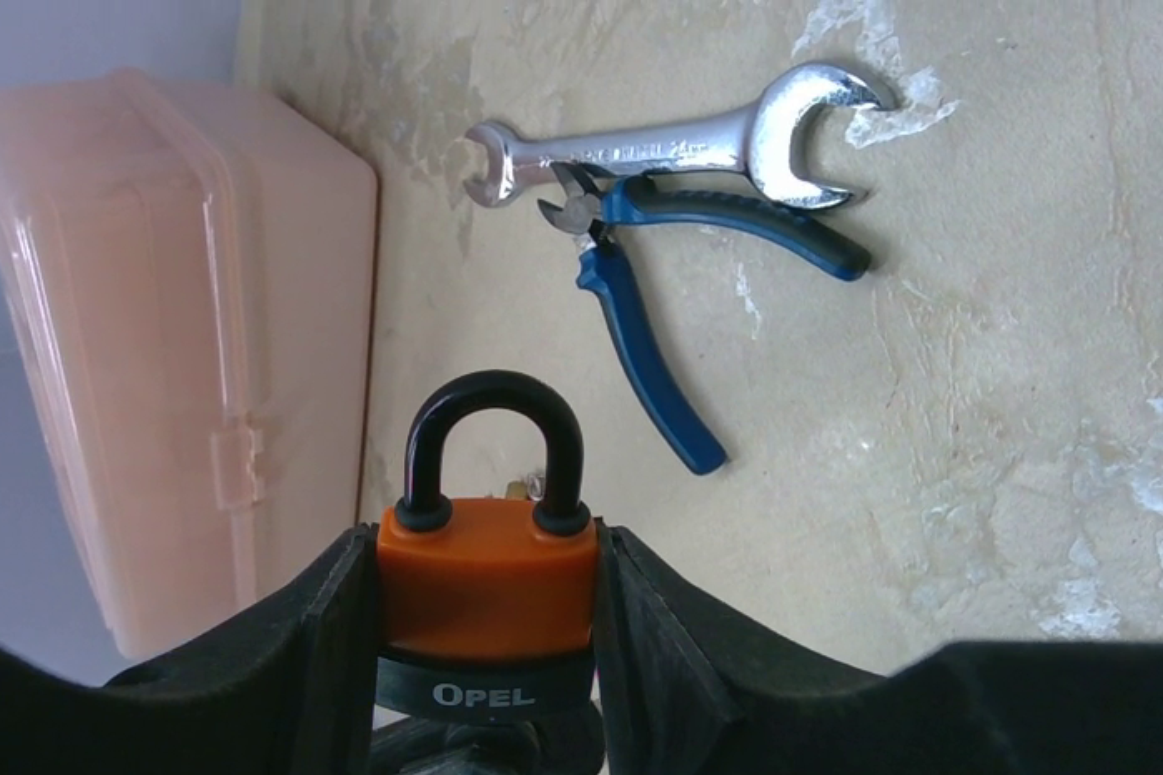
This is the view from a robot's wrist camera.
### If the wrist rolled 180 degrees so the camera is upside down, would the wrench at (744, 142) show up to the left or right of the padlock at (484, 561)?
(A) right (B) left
B

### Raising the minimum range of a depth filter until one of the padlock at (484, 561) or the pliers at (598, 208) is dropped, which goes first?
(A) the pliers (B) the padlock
B

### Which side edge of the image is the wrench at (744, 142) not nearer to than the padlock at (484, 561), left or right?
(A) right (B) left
B

